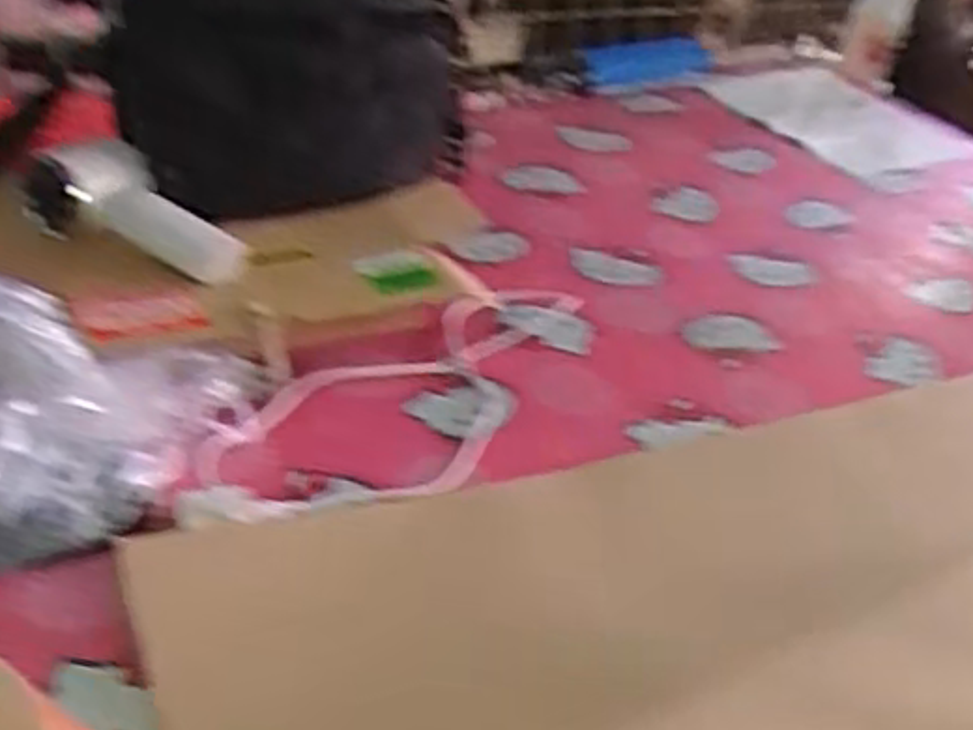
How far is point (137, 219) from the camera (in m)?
0.831
